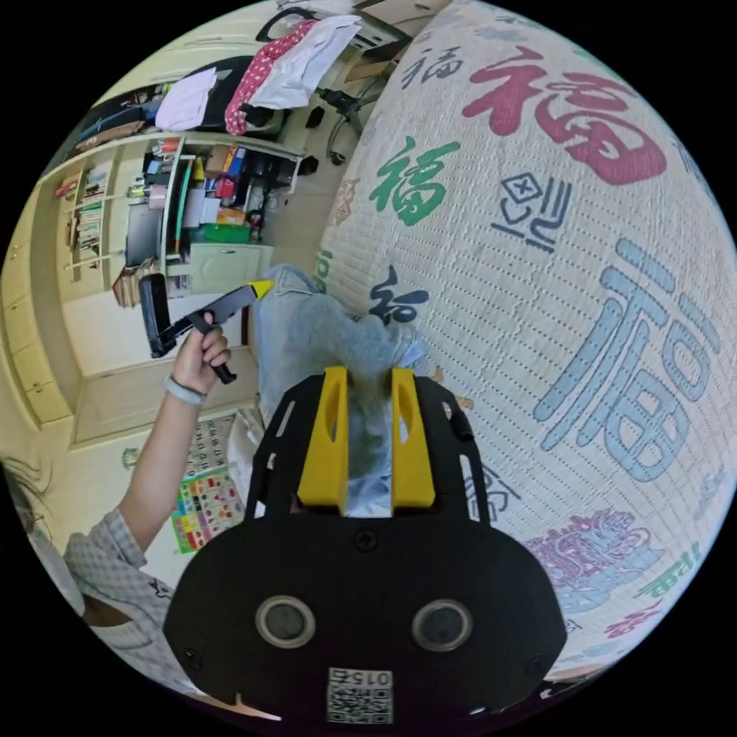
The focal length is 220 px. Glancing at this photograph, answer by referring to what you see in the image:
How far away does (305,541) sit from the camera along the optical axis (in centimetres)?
4.4

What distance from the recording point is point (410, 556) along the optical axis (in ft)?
0.136

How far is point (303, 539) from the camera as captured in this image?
0.044m

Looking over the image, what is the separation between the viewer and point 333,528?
0.047 m

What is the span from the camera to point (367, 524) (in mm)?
48

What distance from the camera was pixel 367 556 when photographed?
0.135ft

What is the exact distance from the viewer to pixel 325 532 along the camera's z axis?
46 mm

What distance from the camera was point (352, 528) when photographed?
0.047 metres
